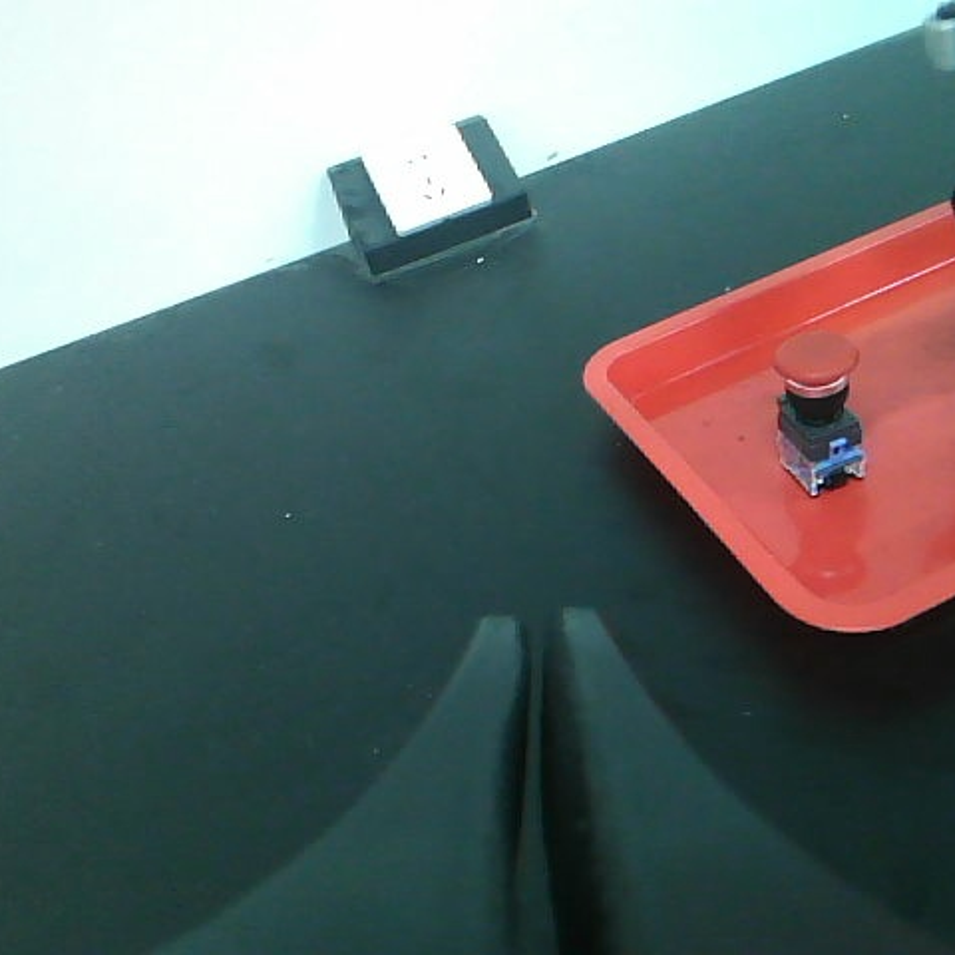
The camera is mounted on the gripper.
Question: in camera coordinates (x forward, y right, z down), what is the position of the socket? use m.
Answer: [0.811, -0.097, -0.194]

